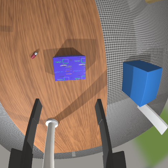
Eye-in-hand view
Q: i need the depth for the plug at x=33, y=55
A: 33.0cm, roughly.
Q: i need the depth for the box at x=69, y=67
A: 34.5cm, roughly.
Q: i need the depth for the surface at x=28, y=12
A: 24.3cm, roughly.
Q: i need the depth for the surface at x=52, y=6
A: 26.4cm, roughly.
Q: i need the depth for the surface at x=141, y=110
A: 200.3cm, roughly.
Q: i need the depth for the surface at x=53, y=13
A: 28.3cm, roughly.
